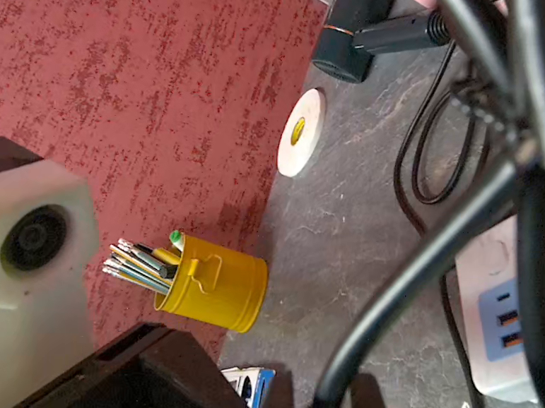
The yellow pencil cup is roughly 11.1cm across.
